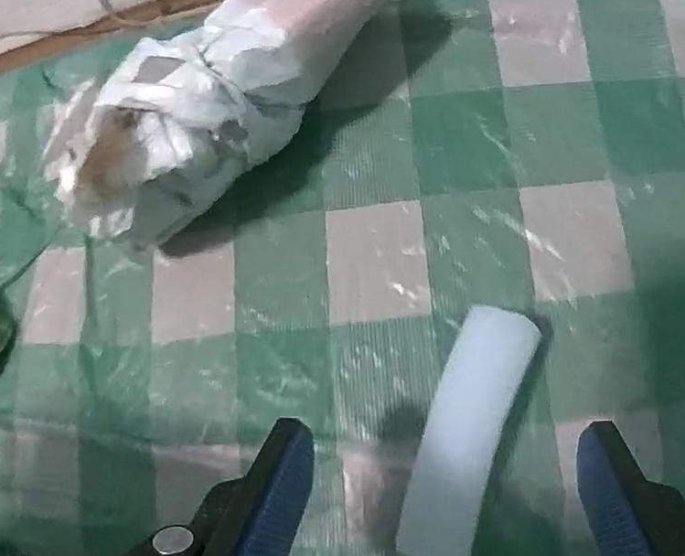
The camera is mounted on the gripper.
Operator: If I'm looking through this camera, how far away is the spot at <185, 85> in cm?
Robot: 14.2 cm
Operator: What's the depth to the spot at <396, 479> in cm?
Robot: 14.4 cm
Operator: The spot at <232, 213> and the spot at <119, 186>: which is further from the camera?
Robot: the spot at <232, 213>
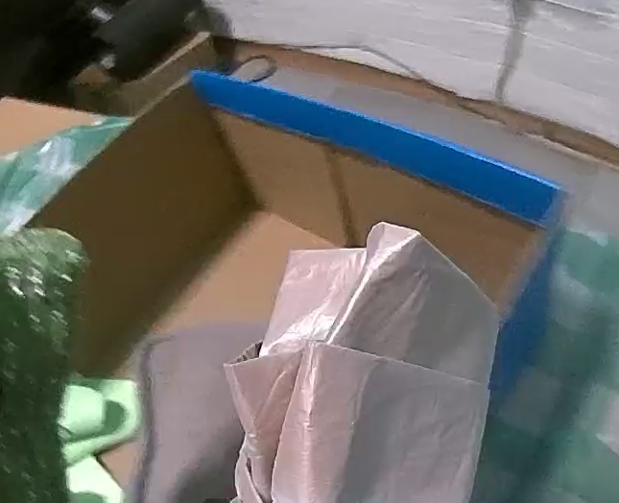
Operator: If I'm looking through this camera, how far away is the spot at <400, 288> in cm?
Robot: 9.4 cm
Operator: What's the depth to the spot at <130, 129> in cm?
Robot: 31.1 cm
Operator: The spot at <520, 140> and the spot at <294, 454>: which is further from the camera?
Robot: the spot at <520, 140>
